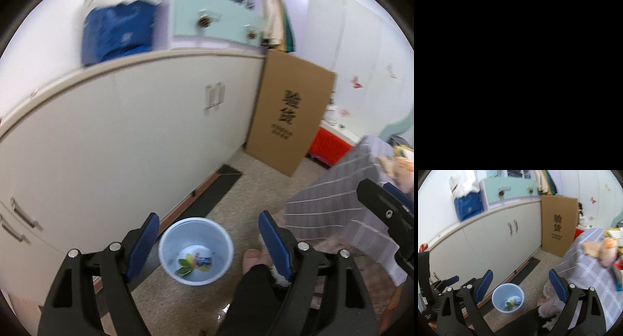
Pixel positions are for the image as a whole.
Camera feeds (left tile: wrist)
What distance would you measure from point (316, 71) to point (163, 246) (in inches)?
43.05

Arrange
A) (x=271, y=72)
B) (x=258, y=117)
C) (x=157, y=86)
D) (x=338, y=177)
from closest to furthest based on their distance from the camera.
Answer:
(x=338, y=177) < (x=157, y=86) < (x=271, y=72) < (x=258, y=117)

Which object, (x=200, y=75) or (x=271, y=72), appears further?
(x=271, y=72)

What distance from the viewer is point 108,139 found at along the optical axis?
31.7 cm

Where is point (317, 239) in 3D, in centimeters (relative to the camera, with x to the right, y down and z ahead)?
(28.1, 17.3, 31.3)

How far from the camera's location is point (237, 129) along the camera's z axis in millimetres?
957

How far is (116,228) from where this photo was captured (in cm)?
47.3

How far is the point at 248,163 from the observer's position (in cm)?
116.6

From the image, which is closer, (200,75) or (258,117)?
(200,75)

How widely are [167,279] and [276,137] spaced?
1063 millimetres

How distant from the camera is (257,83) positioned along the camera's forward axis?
0.844 meters

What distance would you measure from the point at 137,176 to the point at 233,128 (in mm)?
630

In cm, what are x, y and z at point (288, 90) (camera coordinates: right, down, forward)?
(47.5, -48.6, 76.3)

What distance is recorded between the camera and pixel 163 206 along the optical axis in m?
0.691

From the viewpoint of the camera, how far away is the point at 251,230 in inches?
31.56

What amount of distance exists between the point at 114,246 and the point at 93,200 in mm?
390

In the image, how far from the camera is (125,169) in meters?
0.409
